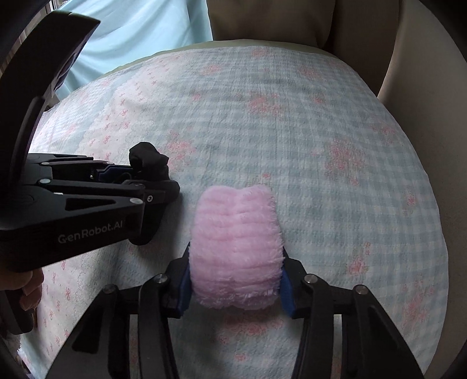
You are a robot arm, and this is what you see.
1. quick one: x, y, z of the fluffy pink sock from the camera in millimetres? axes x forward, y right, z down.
(93, 1, 24)
